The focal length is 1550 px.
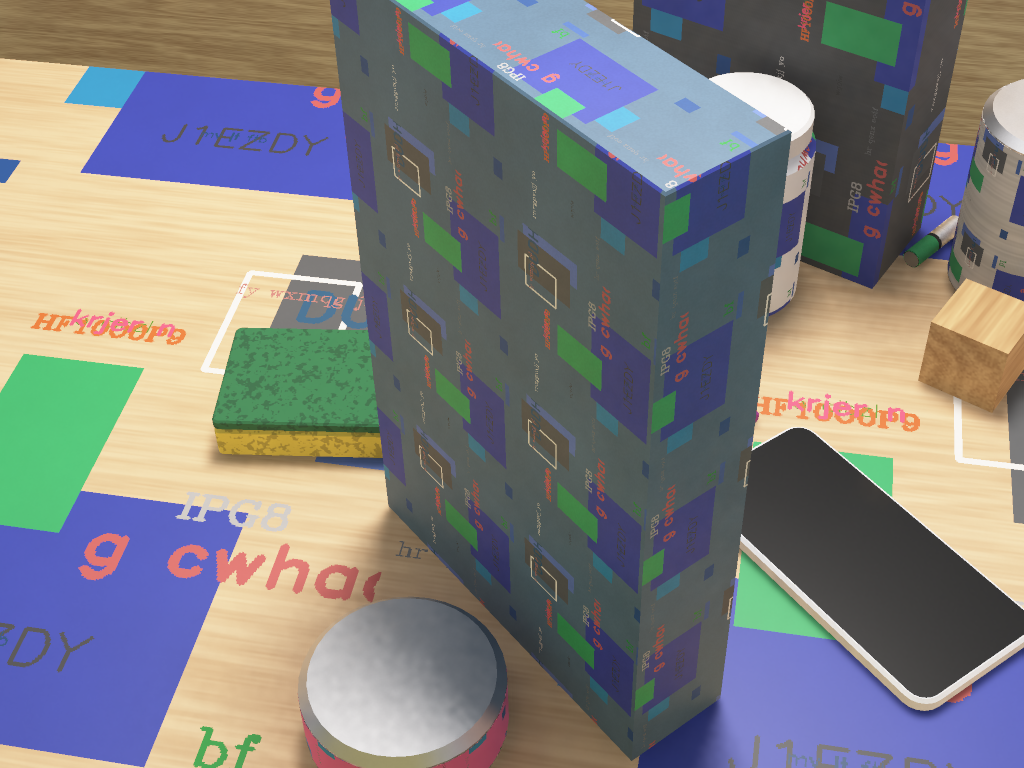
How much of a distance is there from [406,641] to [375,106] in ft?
0.725

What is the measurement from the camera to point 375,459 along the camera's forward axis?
75.8 centimetres

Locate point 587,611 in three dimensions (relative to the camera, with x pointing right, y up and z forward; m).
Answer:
(0.029, -0.089, 0.601)

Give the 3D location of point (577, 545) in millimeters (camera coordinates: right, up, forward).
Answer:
(25, -61, 582)

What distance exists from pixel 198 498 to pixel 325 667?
0.149 metres

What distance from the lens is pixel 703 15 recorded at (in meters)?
0.796

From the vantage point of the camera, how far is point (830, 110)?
785 mm

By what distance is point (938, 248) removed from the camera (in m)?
0.857

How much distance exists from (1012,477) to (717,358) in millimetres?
303

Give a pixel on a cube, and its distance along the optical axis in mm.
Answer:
[975, 346], 753 mm

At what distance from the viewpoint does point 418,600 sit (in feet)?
2.135

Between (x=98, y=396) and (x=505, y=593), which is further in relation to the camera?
(x=98, y=396)

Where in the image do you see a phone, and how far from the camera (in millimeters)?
[873,572], 690 millimeters

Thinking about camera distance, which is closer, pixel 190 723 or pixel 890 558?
pixel 190 723

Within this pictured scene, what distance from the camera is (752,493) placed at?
2.381 feet

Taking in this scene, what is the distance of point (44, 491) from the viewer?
2.451 feet

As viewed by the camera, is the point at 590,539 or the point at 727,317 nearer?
the point at 727,317

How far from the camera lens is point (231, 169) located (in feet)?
3.058

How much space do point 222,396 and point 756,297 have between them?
346 millimetres
